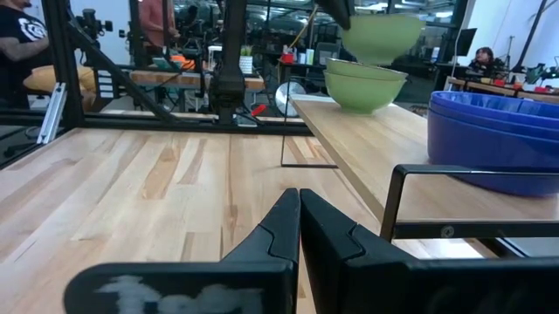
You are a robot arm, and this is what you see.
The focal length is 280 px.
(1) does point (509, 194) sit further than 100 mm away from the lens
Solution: Yep.
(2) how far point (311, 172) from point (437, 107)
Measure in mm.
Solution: 355
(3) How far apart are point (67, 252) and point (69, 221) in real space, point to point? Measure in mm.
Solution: 64
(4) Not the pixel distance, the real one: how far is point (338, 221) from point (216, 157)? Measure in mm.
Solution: 540
